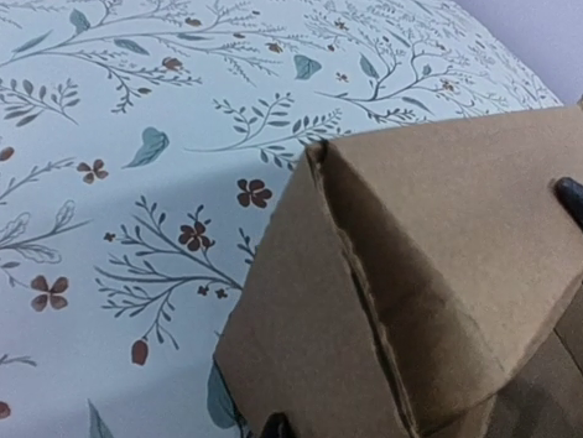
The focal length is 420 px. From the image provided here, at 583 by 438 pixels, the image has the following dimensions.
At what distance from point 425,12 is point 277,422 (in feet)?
1.662

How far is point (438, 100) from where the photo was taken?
0.312 metres

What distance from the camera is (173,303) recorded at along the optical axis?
13.8 centimetres

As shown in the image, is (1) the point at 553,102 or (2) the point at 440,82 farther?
(1) the point at 553,102

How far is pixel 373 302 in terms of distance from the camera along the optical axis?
6.3 cm

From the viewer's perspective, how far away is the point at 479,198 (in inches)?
2.97

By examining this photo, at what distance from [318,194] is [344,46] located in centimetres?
27.2

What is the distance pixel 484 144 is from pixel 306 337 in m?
0.060

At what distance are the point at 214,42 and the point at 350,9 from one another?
7.24 inches

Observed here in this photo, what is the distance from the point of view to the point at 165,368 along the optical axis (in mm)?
124

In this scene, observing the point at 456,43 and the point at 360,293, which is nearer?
the point at 360,293

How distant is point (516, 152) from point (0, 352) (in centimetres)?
15.8

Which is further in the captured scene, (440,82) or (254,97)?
(440,82)

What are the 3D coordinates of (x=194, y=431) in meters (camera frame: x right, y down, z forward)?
(-0.030, 0.065, 0.116)

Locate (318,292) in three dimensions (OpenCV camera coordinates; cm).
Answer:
(0.5, 1.2, 7.0)

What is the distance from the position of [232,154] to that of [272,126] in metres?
0.033

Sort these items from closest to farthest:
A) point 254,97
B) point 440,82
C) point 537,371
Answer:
point 537,371 < point 254,97 < point 440,82

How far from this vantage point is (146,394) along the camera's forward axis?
11.7 centimetres

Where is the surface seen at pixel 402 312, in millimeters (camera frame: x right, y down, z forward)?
(16, 14, 60)

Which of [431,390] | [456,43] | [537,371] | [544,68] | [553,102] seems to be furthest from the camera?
[544,68]

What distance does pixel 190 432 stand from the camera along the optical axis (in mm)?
115

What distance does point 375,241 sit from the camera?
2.48 inches

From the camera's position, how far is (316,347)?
0.073 m
